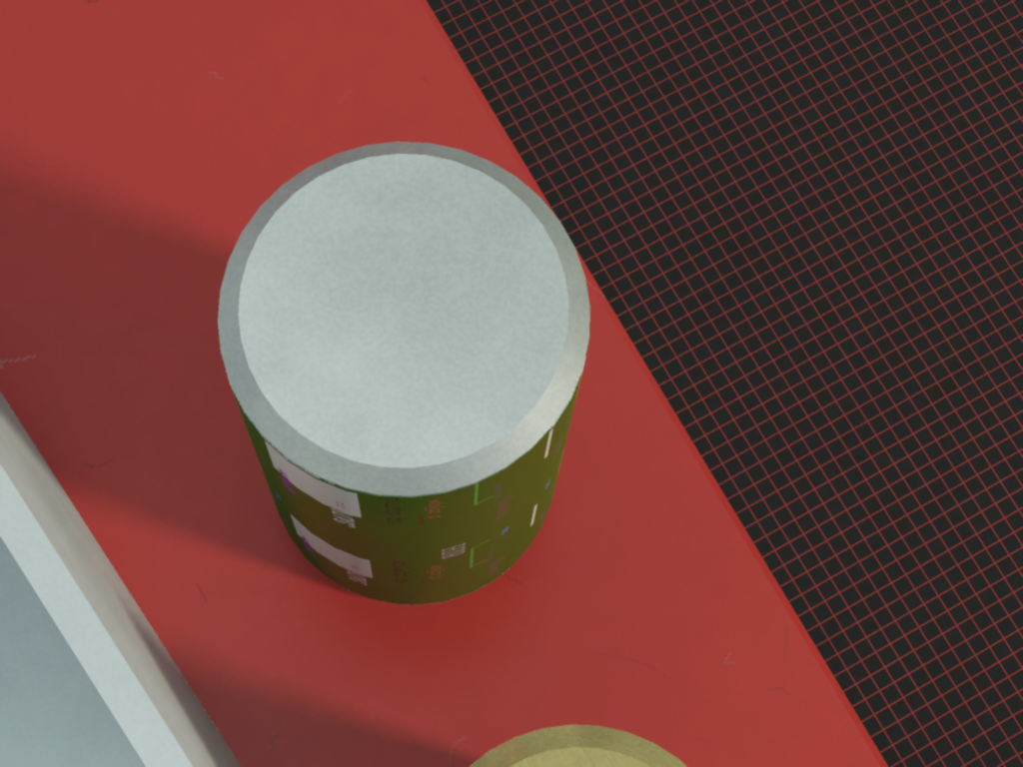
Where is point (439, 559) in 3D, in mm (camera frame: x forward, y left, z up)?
(407, 15, -36)

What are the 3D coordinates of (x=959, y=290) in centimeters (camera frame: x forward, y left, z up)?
(143.8, -32.0, 6.7)

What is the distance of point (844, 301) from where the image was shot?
1.433 meters

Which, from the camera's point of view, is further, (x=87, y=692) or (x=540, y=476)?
(x=87, y=692)

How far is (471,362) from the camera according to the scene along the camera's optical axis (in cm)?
35.0

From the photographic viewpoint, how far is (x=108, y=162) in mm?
488

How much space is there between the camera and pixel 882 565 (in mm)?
1382

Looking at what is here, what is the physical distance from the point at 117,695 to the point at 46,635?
0.176 m

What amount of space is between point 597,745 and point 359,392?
7.4 cm

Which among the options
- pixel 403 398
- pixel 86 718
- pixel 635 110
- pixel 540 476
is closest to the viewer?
pixel 403 398

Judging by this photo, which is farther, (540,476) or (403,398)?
(540,476)

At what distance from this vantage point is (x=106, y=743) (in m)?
0.448

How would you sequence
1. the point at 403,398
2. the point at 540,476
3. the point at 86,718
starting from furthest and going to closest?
1. the point at 86,718
2. the point at 540,476
3. the point at 403,398

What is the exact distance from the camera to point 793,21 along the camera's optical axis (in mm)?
1491

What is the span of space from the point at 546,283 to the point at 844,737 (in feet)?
0.516

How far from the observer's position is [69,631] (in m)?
0.288

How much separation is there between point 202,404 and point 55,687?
73 mm

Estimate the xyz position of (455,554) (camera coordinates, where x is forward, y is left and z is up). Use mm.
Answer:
(406, 11, -35)

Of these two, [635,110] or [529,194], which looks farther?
[635,110]

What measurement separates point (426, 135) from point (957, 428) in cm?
98.0

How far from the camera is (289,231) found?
1.168 feet

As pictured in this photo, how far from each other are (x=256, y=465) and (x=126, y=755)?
0.072 metres

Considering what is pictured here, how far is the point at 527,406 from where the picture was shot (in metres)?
0.349
